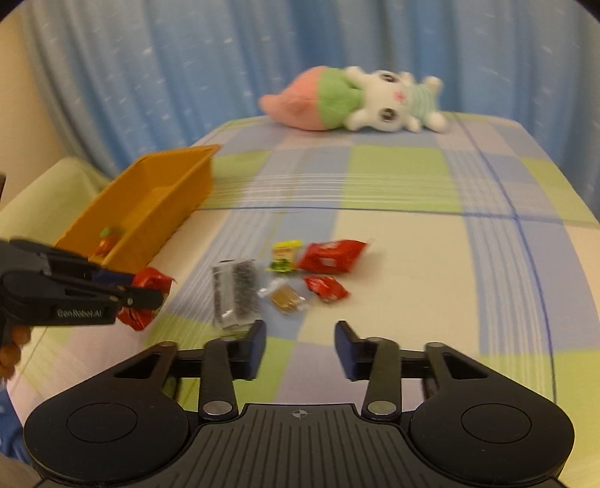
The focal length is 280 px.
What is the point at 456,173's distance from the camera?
0.338m

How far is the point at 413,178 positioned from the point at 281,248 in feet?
0.681

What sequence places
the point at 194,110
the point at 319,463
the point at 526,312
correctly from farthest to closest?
1. the point at 194,110
2. the point at 526,312
3. the point at 319,463

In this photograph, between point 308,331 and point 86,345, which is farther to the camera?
point 86,345

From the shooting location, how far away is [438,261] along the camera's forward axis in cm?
24.5

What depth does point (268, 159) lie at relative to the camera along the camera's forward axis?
470mm

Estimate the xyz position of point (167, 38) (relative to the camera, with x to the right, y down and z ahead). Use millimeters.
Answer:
(-420, -699, 605)

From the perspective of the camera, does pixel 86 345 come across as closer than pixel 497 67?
Yes

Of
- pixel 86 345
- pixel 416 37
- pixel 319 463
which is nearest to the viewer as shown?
pixel 319 463

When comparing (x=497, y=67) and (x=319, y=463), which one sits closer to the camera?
(x=319, y=463)

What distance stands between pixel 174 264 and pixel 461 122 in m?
0.594

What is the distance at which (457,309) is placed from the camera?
20.6cm

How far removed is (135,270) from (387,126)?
0.465 metres

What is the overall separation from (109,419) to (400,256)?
0.260 metres

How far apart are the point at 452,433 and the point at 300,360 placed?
171 mm

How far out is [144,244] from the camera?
0.311 m

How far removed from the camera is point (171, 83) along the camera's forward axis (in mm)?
728

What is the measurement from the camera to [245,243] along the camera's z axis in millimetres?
322

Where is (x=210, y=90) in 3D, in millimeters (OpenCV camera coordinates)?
(-278, -529, 730)

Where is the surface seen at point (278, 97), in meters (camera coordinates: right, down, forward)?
(-0.045, -0.347, 0.529)

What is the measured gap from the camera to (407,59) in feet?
1.681

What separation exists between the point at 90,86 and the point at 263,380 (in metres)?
1.375

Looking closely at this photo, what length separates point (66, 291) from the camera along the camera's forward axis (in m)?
0.130
